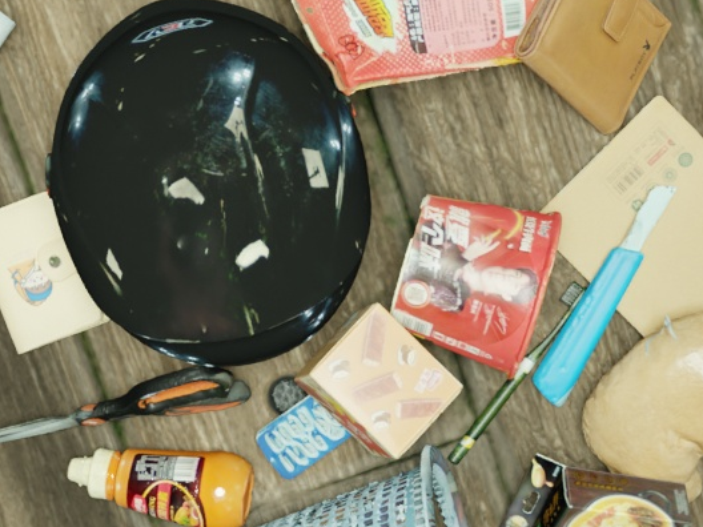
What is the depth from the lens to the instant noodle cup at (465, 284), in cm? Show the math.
Opposite edges: (495, 204), (453, 352)
True size across the view ≈ 12.1 cm
Apparent size = √((495 − 453)² + (352 − 204)²) = 154 px
Focal length ≈ 1220 px
Depth = focal length × true size ÷ apparent size = 1220 × 12.1 ÷ 154 = 95.9 cm
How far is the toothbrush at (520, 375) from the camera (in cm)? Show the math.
Opposite edges: (583, 284), (453, 464)
True size across the view ≈ 18.7 cm
Apparent size = √((583 − 453)² + (464 − 284)²) = 222 px
Depth = focal length × true size ÷ apparent size = 1220 × 18.7 ÷ 222 = 102.8 cm
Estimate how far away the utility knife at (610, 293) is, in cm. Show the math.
Opposite edges: (670, 186), (543, 397)
True size across the view ≈ 20.3 cm
Apparent size = √((670 − 543)² + (397 − 186)²) = 246 px
Depth = focal length × true size ÷ apparent size = 1220 × 20.3 ÷ 246 = 100.7 cm
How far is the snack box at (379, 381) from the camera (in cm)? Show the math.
Opposite edges: (334, 340), (426, 430)
True size across the view ≈ 10.1 cm
Apparent size = √((426 − 334)² + (430 − 340)²) = 129 px
Depth = focal length × true size ÷ apparent size = 1220 × 10.1 ÷ 129 = 95.5 cm
